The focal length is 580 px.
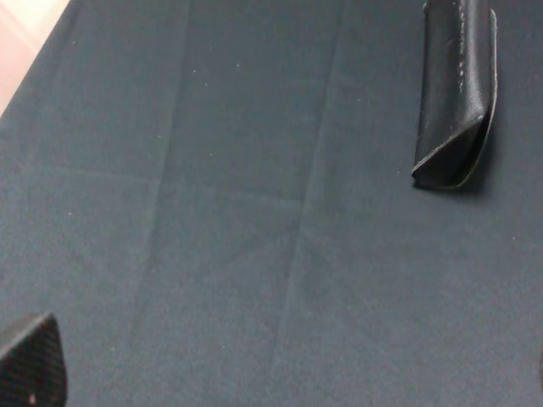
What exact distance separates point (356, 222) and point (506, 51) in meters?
0.212

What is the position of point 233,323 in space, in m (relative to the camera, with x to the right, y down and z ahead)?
(-0.023, 0.073, 0.351)

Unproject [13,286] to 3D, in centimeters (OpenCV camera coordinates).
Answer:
(-15.6, 5.1, 35.5)

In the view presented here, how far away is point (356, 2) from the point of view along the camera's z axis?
0.496 metres

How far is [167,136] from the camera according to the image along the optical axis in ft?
1.369

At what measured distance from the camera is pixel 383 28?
1.584 feet

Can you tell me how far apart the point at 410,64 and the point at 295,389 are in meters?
0.273

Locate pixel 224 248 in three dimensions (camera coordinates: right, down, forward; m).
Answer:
(-0.031, 0.029, 0.376)

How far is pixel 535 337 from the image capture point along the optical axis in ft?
1.165

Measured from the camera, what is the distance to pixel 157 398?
32.7 centimetres

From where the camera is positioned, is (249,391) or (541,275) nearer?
(249,391)

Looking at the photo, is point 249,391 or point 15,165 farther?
point 15,165

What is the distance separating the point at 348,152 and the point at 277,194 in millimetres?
65

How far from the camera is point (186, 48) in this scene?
45.9 centimetres

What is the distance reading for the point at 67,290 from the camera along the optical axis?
355 millimetres

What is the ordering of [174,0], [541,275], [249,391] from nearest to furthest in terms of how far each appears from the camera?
1. [249,391]
2. [541,275]
3. [174,0]

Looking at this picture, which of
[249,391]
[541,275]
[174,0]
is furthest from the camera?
[174,0]

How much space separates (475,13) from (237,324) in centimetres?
26.2

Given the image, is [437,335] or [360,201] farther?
[360,201]

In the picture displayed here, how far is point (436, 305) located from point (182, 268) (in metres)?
0.161

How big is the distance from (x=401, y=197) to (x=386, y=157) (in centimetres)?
3.5

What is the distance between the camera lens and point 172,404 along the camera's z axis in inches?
12.82

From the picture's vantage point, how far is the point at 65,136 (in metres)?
0.412
